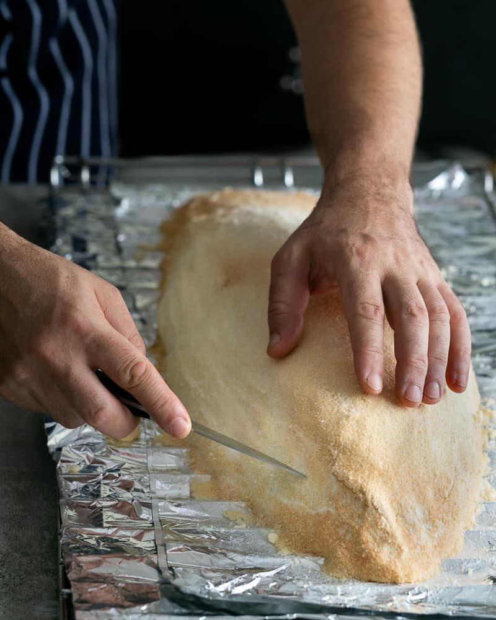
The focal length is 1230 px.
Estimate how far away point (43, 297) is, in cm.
77.8
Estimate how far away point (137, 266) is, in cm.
108.9
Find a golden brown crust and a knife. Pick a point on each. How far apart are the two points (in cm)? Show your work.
Golden brown crust: pixel (307, 407), depth ≈ 83.4 cm
Knife: pixel (195, 426), depth ≈ 81.4 cm
Offset across the image ≈ 7.6 cm
Depth offset = 83.4 - 81.4 = 2.0 cm
Total distance = √(offset across the image² + depth offset²) = √(7.6² + 2.0²) = 7.9 cm
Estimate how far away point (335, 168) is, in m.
0.956
